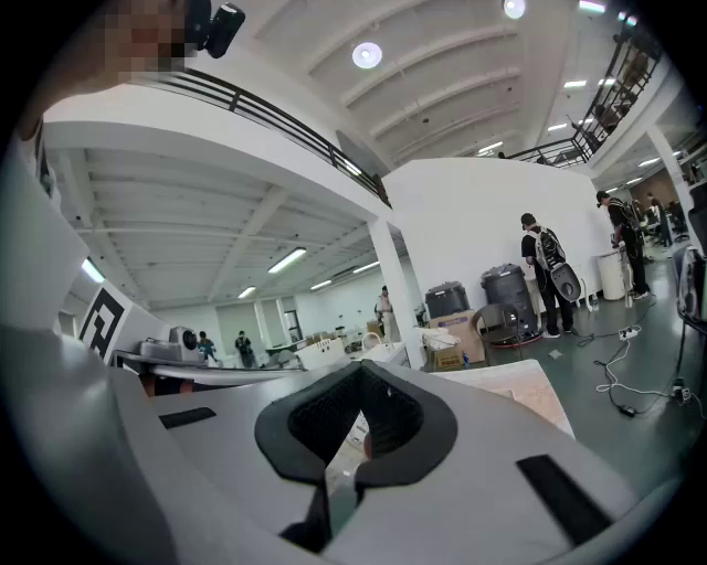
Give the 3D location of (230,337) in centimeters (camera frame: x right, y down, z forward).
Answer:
(-408.8, 178.7, 441.3)

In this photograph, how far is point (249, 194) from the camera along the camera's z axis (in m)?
1.47

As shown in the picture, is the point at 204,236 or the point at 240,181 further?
the point at 204,236

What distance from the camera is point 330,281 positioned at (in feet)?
18.42

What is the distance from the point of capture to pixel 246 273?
3.45 m

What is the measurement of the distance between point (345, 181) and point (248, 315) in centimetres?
540.5

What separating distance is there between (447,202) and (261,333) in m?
6.49

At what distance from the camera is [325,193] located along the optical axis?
4.987 ft

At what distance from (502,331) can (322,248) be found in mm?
3408

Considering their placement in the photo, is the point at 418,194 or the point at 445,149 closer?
the point at 418,194

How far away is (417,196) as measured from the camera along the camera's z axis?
9.247 ft

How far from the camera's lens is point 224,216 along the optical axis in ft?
5.30

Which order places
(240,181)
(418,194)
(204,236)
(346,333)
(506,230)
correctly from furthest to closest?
(346,333) > (418,194) > (506,230) > (204,236) > (240,181)

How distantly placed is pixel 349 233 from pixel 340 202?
1.40 meters

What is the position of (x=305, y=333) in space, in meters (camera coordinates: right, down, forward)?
(-2.012, 2.000, 6.013)

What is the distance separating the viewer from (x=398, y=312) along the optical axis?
7.320 ft

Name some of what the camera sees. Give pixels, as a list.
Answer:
- cloth-covered table (519, 392)

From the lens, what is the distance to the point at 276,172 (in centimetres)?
109.5
